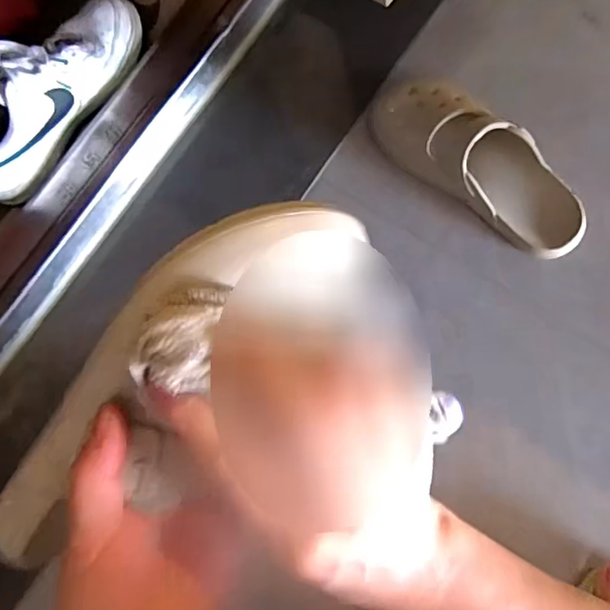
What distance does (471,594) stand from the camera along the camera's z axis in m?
0.267

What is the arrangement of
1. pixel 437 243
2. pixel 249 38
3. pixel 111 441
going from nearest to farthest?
pixel 111 441, pixel 437 243, pixel 249 38

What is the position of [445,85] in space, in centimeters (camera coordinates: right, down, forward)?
(15.7, -24.4, 56.5)

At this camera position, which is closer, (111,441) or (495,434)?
(111,441)

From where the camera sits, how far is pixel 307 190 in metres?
0.607

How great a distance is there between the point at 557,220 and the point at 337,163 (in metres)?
0.250

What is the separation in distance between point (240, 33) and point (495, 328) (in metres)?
0.456

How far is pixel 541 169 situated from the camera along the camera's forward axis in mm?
533

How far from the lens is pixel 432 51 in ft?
1.987

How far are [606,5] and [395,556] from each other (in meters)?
0.673

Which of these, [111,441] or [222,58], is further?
[222,58]

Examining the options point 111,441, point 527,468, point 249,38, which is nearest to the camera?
point 111,441

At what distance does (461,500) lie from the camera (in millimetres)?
528

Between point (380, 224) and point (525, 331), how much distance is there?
7.70 inches

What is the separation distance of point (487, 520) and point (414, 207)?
12.77 inches

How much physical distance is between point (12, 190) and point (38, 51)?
0.159 m

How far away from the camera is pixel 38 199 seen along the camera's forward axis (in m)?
0.666

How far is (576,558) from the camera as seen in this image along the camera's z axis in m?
0.500

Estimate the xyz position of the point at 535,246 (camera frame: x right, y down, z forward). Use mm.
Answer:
(238, -61, 527)

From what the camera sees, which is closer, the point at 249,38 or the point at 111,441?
the point at 111,441

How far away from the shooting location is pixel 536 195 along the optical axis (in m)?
0.536

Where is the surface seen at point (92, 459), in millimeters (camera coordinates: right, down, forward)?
(-86, 62, 253)

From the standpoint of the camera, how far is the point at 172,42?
67.6 centimetres
